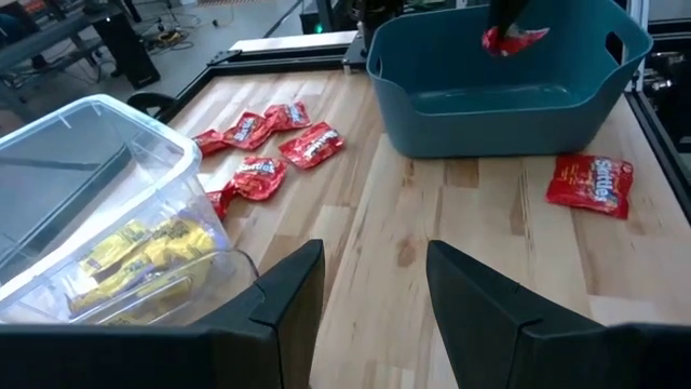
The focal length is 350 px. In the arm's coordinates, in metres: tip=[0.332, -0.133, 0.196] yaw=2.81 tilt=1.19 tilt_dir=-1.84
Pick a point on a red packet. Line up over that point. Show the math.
Red packet: pixel (308, 149)
Where the gripper would land: below the image
Offset right in the image ≈ -0.095 m
Offset up in the image ≈ 0.341 m
Image right, in the arm's axes = (cos(yaw), sin(yaw)) = (cos(2.81), sin(2.81)) = (-0.946, 0.326)
Image up, in the arm's axes = (-sin(yaw), cos(yaw)) = (-0.326, -0.946)
Move = offset right · image right + offset up · image up = -0.095 · (-0.946, 0.326) + 0.341 · (-0.326, -0.946) = (-0.021, -0.354) m
Target = tip + move = (0.332, -0.133) + (-0.021, -0.354) = (0.311, -0.487) m
Length of the move = √((-0.021)² + (-0.354)²) = 0.355 m
Lined up before the move (within 0.02 m)? 0.355 ≥ 0.02, so no
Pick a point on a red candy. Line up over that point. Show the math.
Red candy: pixel (591, 183)
Where the gripper would land: below the image
Offset right in the image ≈ 0.218 m
Offset up in the image ≈ 0.211 m
Image right, in the arm's axes = (cos(yaw), sin(yaw)) = (cos(2.81), sin(2.81)) = (-0.946, 0.326)
Image up, in the arm's axes = (-sin(yaw), cos(yaw)) = (-0.326, -0.946)
Move = offset right · image right + offset up · image up = 0.218 · (-0.946, 0.326) + 0.211 · (-0.326, -0.946) = (-0.275, -0.129) m
Target = tip + move = (0.332, -0.133) + (-0.275, -0.129) = (0.057, -0.262) m
Length of the move = √((-0.275)² + (-0.129)²) = 0.304 m
Lined up before the move (within 0.02 m)? 0.304 ≥ 0.02, so no
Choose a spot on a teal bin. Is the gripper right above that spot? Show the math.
Teal bin: pixel (457, 120)
Where the gripper would land: below the image
Offset right in the image ≈ 0.091 m
Offset up in the image ≈ 0.270 m
Image right, in the arm's axes = (cos(yaw), sin(yaw)) = (cos(2.81), sin(2.81)) = (-0.946, 0.326)
Image up, in the arm's axes = (-sin(yaw), cos(yaw)) = (-0.326, -0.946)
Move = offset right · image right + offset up · image up = 0.091 · (-0.946, 0.326) + 0.270 · (-0.326, -0.946) = (-0.174, -0.226) m
Target = tip + move = (0.332, -0.133) + (-0.174, -0.226) = (0.158, -0.359) m
Length of the move = √((-0.174)² + (-0.226)²) = 0.285 m
Lined up (within 0.02 m)? 0.285 ≥ 0.02, so no
